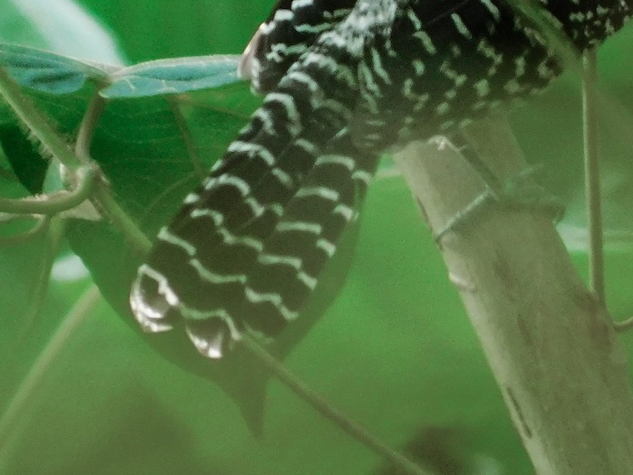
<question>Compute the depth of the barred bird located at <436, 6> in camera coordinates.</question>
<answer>Around 33.8 centimetres.</answer>
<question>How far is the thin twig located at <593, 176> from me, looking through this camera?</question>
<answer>Around 32.1 centimetres.</answer>
